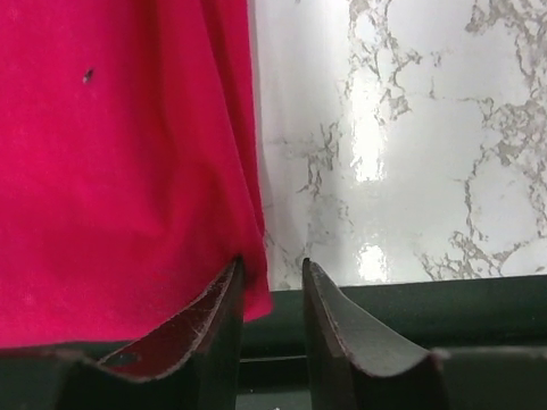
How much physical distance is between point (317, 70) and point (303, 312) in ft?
0.258

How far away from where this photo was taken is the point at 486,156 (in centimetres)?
14.1

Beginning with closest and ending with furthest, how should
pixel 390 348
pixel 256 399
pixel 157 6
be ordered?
1. pixel 390 348
2. pixel 157 6
3. pixel 256 399

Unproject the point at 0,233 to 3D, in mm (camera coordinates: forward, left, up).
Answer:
(147, 90, -9)

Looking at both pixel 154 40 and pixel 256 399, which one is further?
pixel 256 399

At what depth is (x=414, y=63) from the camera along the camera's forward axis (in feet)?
0.441

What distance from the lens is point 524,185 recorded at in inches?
5.63

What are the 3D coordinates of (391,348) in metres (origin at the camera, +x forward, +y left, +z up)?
(0.077, -0.021, -0.025)

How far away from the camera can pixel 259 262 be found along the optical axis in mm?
149

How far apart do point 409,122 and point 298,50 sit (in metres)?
0.041

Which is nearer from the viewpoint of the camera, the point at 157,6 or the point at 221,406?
the point at 221,406

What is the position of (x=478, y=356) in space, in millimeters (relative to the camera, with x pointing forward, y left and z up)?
(34, -16, -12)

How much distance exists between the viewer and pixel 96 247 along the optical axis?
0.480 ft

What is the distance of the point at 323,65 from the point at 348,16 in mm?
16

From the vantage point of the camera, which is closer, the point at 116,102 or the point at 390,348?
the point at 390,348

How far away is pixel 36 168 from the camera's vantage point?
143mm

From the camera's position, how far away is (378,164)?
0.469 ft

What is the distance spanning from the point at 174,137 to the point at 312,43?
2.02 inches

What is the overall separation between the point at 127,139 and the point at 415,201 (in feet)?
0.308

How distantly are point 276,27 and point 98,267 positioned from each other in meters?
0.096

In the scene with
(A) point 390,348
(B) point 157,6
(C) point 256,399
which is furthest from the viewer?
(C) point 256,399

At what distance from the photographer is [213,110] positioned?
0.135m

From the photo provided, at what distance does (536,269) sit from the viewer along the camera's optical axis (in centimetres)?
15.0
